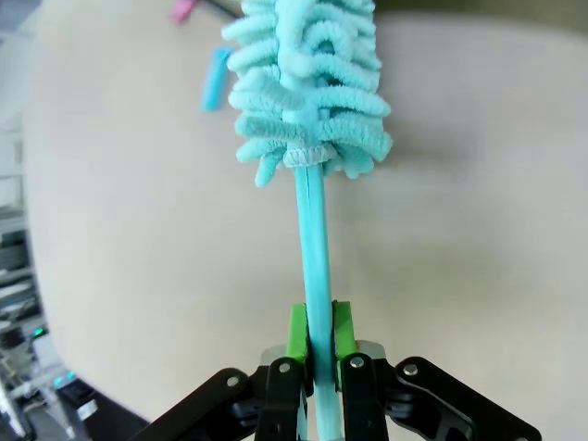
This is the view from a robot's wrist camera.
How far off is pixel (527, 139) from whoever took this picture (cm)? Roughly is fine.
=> around 16 cm
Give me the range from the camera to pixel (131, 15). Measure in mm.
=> around 253 mm
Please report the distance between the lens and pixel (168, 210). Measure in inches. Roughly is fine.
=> around 10 in
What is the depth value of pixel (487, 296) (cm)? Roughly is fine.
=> around 18 cm
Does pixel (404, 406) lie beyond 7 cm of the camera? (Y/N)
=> Y
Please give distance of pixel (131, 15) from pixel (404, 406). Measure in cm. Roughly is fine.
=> around 36 cm
